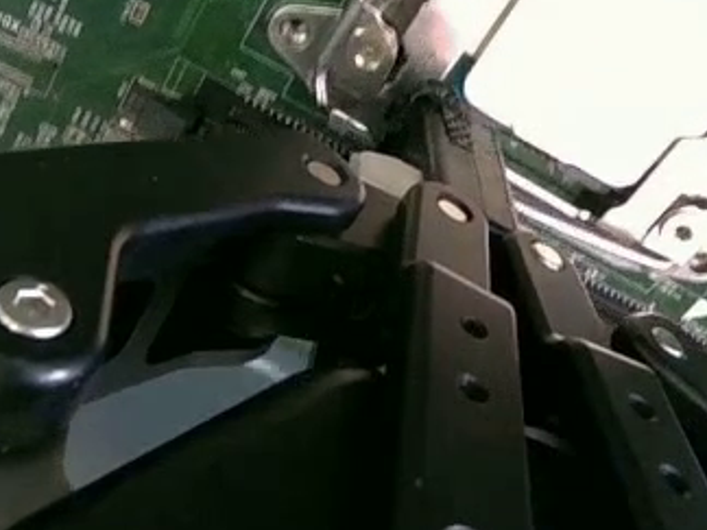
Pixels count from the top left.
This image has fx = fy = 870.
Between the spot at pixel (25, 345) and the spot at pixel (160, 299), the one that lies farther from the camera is the spot at pixel (160, 299).
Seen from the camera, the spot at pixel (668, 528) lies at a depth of 78 millimetres.
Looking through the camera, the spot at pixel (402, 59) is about 147 millimetres away.
